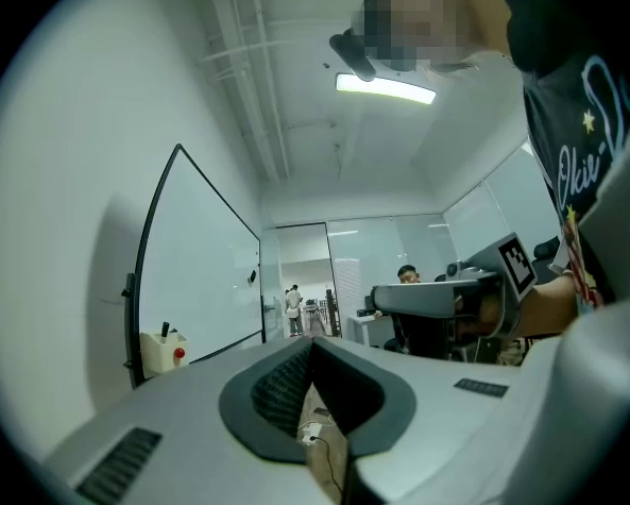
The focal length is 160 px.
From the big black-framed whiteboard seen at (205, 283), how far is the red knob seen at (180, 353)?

0.37 meters.

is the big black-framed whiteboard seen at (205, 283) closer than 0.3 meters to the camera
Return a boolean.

False

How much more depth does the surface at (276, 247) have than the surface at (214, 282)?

1.71 meters.

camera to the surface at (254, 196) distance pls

2.37 meters.

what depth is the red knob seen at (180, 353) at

0.32 meters.

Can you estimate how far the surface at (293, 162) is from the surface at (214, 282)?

2.49 meters.

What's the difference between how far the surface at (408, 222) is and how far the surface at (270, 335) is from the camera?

1.08 meters.

